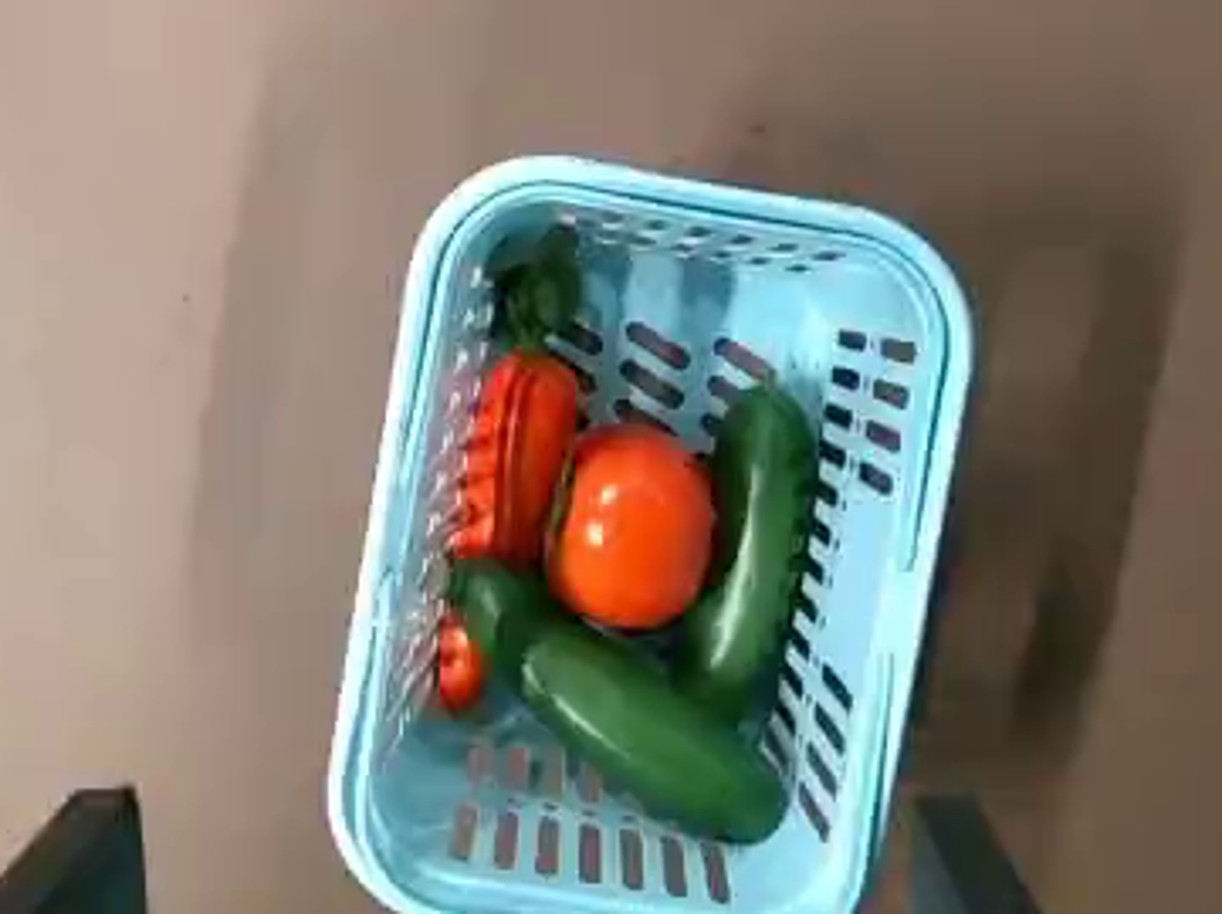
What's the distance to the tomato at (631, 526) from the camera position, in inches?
21.0 inches.

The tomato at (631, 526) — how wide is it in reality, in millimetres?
65 millimetres.

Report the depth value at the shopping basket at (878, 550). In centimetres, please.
49.1 centimetres.

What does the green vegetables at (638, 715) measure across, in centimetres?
4.5 centimetres.

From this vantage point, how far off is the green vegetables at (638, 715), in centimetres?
53.2 centimetres.

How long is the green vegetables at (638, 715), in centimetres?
16.6 centimetres.

